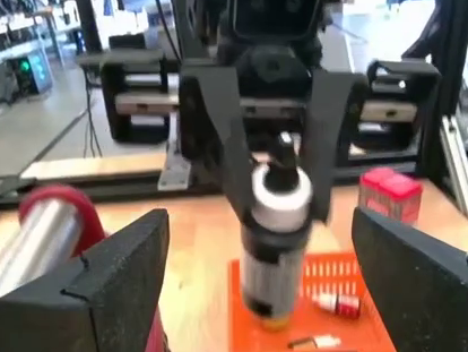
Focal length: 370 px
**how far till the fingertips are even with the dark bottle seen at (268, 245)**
40 millimetres

